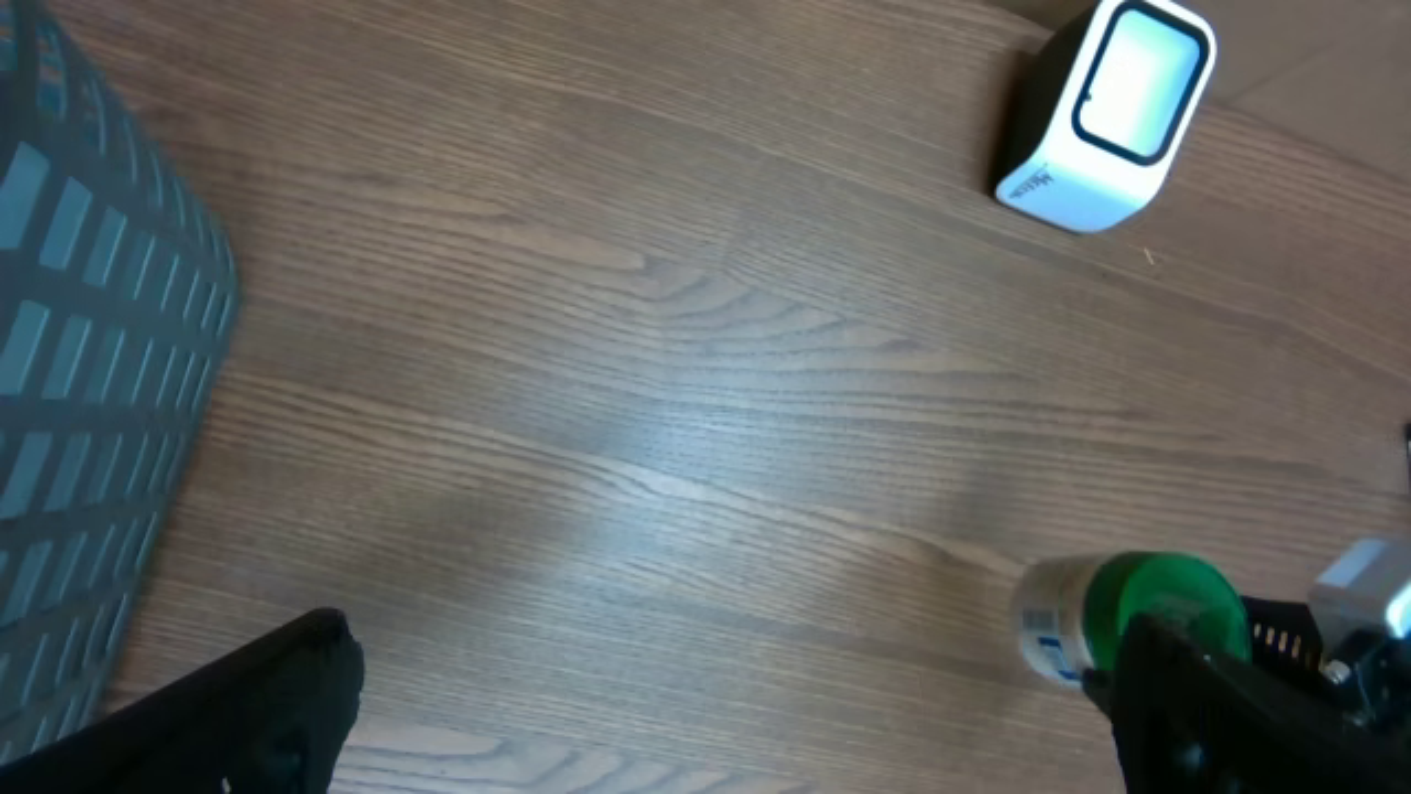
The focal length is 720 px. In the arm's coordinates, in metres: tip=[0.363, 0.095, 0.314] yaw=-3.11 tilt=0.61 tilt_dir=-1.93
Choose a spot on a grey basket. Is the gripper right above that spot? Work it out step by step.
Grey basket: at (120, 298)
Spot straight below the gripper: (562, 514)
Gap right in the picture ≈ -0.156 m
Gap up in the picture ≈ 0.080 m
Picture right, in the arm's axes = (cos(yaw), sin(yaw)) = (cos(-3.11), sin(-3.11)) = (-1.000, -0.032)
Picture up, in the arm's axes = (-sin(yaw), cos(yaw)) = (0.032, -1.000)
Move = gap right × picture right + gap up × picture up = -0.156 × (-1.000, -0.032) + 0.080 × (0.032, -1.000) = (0.159, -0.075) m
New position = tip + move = (0.363, 0.095) + (0.159, -0.075) = (0.522, 0.020) m
Distance to move = √(0.159² + (-0.075)²) = 0.176 m
Lined up (within 0.02 m)? 0.176 ≥ 0.02, so no
